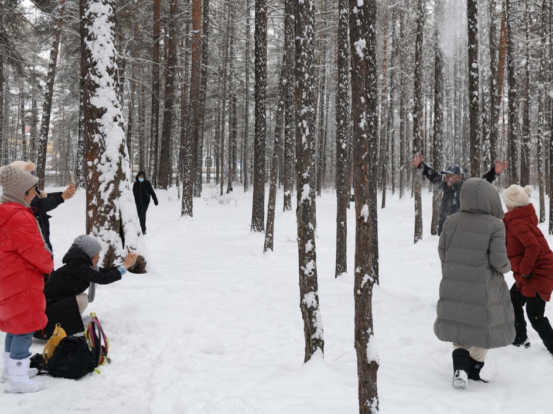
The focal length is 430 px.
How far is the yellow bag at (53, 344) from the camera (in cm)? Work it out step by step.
Endpoints: (62, 328), (45, 360)
Physical size ≈ 33.2 cm
Size in pixels = √((62 - 45)² + (360 - 328)²) = 36 px
Distance from the camera = focal length × physical size / size in pixels = 430 × 33.2 / 36 = 396.6 cm
